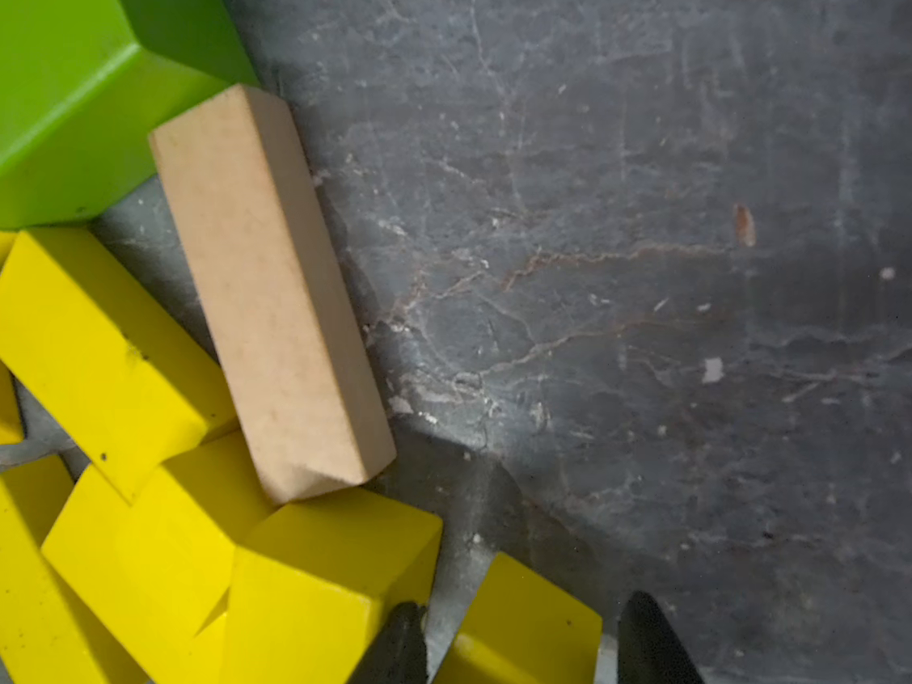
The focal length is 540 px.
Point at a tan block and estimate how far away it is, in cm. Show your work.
Position in the image: (274, 295)
Endpoints: (205, 315), (340, 271)
Size in pixels = √((340 - 205)² + (315 - 271)²) = 142 px
Physical size ≈ 2.8 cm
Distance from the camera = focal length · physical size / size in pixels = 540 · 2.8 / 142 = 10.6 cm
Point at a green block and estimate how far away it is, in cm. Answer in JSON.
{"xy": [39, 68], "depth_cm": 9.4}
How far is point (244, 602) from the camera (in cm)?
9.9
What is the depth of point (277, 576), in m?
0.097
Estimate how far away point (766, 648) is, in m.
0.106
